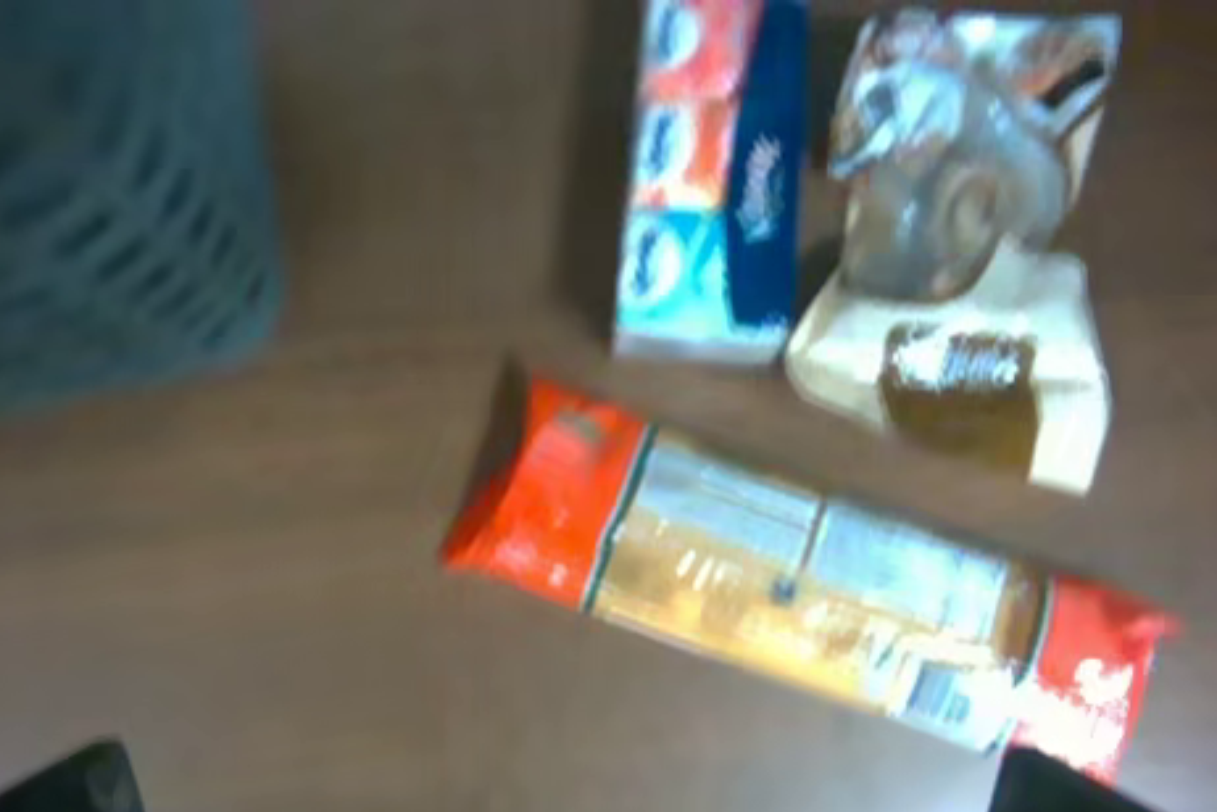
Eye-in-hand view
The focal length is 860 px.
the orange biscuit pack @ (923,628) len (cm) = 28.1
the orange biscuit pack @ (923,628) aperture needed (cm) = 8.1
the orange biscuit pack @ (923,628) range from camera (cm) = 35.2
